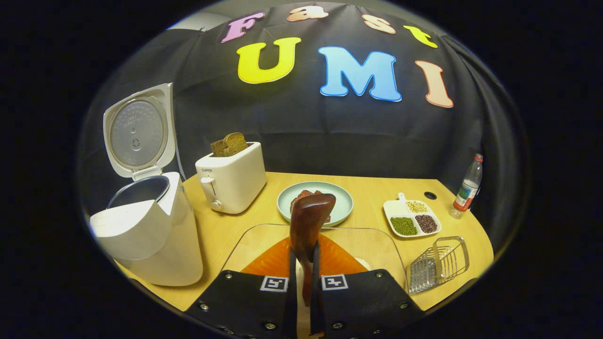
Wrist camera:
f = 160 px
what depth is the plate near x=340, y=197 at 42.7 centimetres
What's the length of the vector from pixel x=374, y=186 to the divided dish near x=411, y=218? 21.1 centimetres
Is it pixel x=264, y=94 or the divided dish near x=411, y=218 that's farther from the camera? Pixel x=264, y=94
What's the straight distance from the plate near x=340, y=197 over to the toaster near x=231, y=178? 30.3 centimetres
